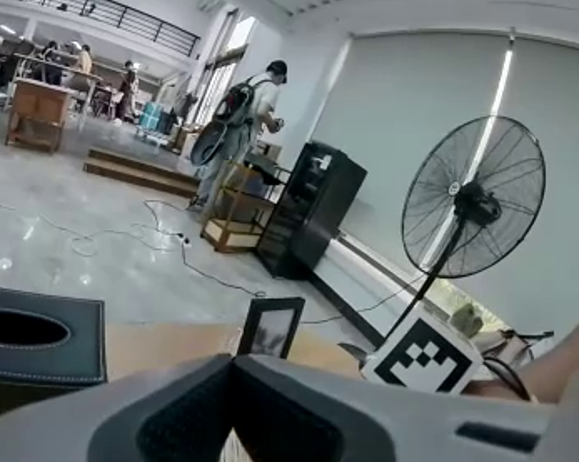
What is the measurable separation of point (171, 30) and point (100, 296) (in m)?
6.057

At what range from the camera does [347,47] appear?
106.36 inches

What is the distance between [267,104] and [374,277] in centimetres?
167.4

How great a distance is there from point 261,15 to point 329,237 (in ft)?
10.649

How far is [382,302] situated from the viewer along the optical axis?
5.961 ft

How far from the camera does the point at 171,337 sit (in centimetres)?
38.3

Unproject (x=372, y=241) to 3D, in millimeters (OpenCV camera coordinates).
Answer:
(731, 86, 2225)

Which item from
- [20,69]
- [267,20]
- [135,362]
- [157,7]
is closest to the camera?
[135,362]

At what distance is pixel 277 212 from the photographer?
2135mm

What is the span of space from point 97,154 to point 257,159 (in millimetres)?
1919

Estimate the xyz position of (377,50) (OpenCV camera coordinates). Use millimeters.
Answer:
(1028, -1909, 2406)

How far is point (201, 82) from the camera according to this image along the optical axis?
15.370ft

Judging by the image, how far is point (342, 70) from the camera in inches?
107.90

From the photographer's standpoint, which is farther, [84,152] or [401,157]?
[84,152]

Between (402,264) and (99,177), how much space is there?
2.995m

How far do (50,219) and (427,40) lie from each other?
341.3 centimetres

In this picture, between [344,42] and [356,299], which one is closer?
[356,299]

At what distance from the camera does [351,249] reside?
7.735 ft

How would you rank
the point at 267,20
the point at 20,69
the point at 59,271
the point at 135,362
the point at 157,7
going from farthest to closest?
the point at 157,7 → the point at 267,20 → the point at 20,69 → the point at 59,271 → the point at 135,362

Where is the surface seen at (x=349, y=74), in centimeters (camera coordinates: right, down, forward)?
(74.4, -176.8, 265.9)

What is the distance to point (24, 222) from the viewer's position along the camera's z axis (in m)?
0.942

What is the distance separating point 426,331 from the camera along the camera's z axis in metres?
0.177

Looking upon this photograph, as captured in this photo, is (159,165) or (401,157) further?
(159,165)
